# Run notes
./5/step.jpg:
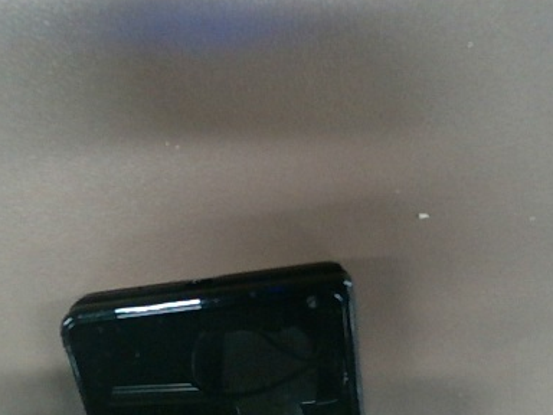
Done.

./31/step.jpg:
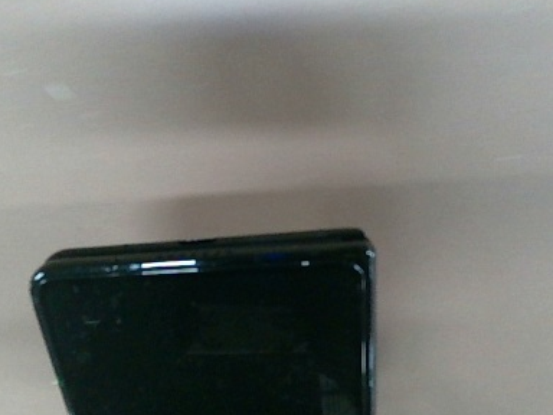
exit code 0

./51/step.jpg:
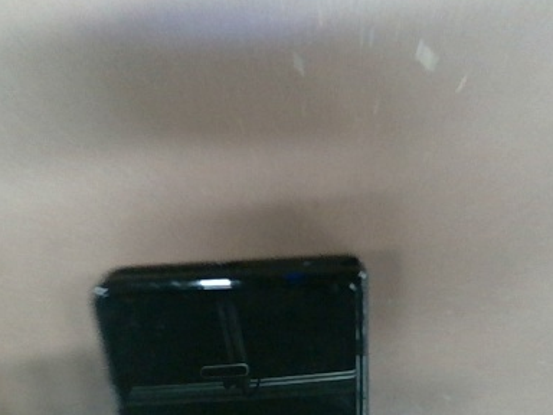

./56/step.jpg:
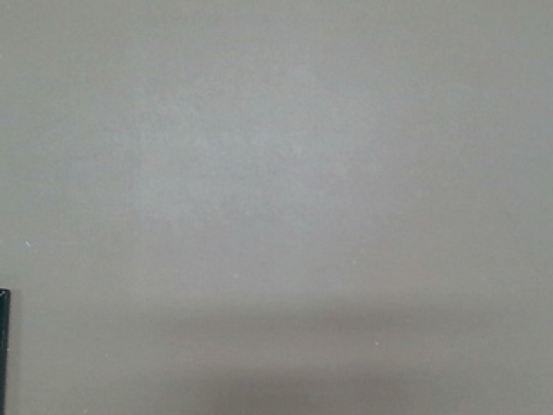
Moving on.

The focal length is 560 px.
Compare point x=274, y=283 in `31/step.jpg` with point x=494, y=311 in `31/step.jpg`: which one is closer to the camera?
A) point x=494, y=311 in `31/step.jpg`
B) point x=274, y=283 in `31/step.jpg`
B)
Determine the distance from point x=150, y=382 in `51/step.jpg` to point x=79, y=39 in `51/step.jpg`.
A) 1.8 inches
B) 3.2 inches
B)
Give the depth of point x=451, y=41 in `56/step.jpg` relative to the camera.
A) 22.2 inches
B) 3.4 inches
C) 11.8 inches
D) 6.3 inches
A)
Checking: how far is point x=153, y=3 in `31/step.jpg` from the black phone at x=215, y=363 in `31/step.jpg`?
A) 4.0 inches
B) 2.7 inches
A)
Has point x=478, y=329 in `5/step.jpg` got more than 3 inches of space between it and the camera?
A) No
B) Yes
B)
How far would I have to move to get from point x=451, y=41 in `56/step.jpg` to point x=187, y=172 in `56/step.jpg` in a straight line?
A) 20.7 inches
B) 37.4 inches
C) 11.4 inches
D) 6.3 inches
C)
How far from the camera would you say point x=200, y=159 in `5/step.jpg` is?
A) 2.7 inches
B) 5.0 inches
B)
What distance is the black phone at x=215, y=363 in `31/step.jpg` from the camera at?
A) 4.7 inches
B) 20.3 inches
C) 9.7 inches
A)
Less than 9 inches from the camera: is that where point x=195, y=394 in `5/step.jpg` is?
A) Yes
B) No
A)
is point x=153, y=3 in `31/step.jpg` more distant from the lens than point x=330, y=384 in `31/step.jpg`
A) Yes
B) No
A)
